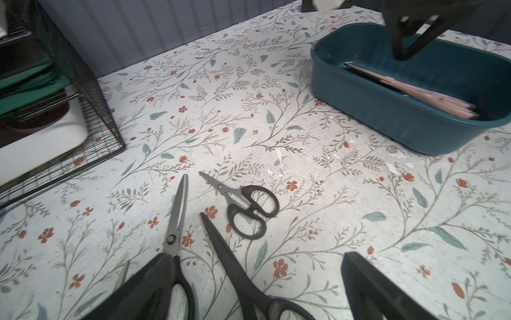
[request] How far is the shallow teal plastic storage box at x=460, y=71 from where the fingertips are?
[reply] approximately 38.7 cm
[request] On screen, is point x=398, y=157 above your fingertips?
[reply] yes
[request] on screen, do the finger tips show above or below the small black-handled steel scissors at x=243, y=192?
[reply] below
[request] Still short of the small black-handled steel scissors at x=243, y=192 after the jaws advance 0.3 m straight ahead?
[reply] no
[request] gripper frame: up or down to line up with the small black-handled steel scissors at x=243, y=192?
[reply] down
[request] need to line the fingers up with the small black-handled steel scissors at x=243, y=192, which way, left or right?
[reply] left
